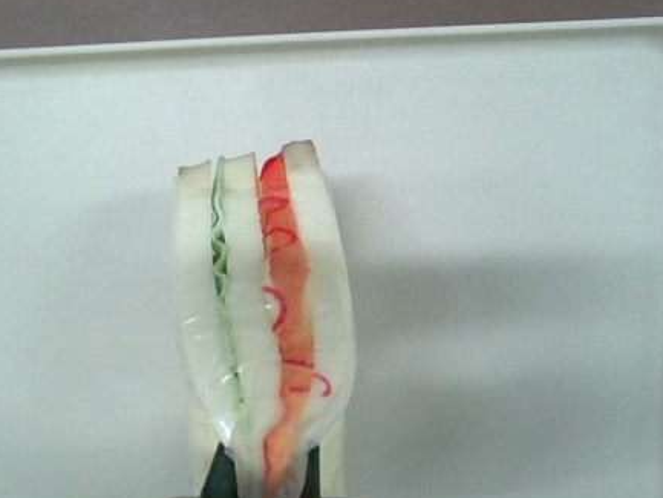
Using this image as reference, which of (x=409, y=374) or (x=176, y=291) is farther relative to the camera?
(x=409, y=374)

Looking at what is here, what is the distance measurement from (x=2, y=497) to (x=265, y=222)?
0.734ft

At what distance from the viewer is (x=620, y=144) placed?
264mm

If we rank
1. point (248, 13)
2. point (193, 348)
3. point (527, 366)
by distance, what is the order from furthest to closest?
point (527, 366), point (248, 13), point (193, 348)

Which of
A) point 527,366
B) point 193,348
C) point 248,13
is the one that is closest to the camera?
point 193,348

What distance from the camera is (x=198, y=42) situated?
0.251m

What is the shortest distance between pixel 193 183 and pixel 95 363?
0.146 m

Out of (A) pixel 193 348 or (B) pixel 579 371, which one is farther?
(B) pixel 579 371

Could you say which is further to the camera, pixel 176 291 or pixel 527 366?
pixel 527 366

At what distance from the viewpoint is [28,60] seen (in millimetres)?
253

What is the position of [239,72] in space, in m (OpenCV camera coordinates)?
(-0.039, -0.074, 0.255)

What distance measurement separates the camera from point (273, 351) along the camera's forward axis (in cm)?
14.4

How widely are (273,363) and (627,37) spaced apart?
21.6 cm

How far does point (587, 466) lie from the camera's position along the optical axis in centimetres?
28.1

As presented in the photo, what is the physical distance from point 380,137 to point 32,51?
152 millimetres

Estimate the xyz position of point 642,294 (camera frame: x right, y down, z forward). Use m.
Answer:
(0.141, 0.021, 0.272)

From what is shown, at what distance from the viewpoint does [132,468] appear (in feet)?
0.904

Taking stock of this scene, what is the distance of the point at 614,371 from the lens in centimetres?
27.6

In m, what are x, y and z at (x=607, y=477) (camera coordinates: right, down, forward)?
(0.133, 0.110, 0.282)

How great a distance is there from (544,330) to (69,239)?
21.8 centimetres

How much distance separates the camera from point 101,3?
0.829 ft

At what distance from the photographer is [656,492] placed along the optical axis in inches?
11.20

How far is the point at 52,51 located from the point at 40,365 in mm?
139
